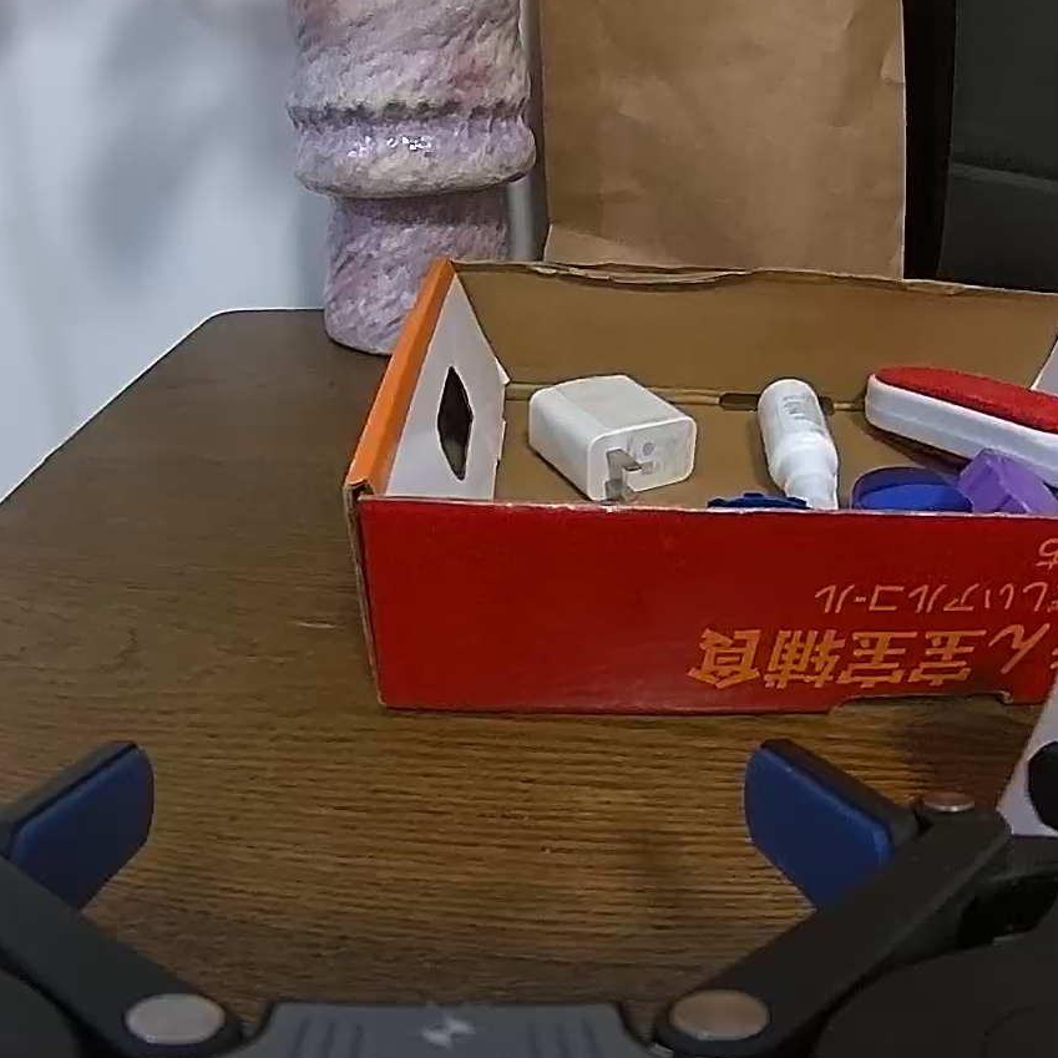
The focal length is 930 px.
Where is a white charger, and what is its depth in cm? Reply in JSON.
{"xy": [605, 433], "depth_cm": 34.7}
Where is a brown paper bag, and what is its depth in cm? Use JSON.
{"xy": [722, 84], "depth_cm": 44.2}
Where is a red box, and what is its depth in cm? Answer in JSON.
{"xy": [507, 590], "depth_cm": 23.3}
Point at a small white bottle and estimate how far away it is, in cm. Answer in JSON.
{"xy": [799, 444], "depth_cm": 34.3}
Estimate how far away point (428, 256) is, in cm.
47.7
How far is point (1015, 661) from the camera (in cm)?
23.3
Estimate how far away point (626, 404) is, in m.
0.369
